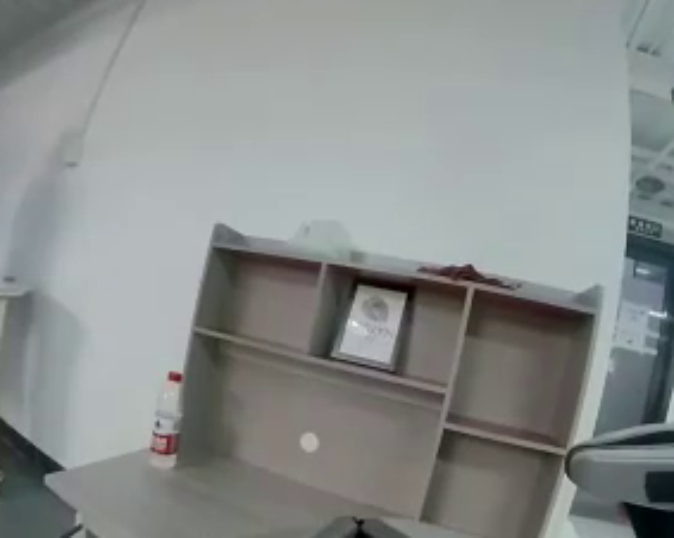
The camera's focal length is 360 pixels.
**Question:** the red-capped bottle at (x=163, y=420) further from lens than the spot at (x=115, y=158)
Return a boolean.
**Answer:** False

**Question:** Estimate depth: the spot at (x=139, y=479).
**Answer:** That's 61.9 centimetres.

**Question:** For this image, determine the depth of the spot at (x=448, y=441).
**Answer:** 71.7 centimetres.

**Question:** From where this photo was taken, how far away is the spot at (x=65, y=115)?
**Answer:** About 145.5 centimetres from the camera.

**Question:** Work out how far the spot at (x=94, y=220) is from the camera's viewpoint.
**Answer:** Looks like 121.9 centimetres.

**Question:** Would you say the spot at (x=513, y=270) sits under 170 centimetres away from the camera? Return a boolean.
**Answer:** True

